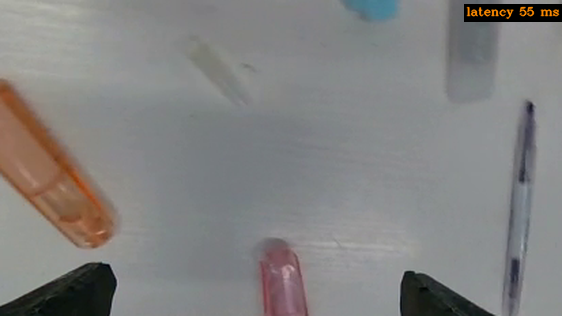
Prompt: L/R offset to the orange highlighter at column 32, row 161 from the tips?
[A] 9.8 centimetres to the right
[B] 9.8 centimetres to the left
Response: B

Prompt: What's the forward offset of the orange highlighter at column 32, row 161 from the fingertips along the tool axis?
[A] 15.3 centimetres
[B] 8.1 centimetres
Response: B

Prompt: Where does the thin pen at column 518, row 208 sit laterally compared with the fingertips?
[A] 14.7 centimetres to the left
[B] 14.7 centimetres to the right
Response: B

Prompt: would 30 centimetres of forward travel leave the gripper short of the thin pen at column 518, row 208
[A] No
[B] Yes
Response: A

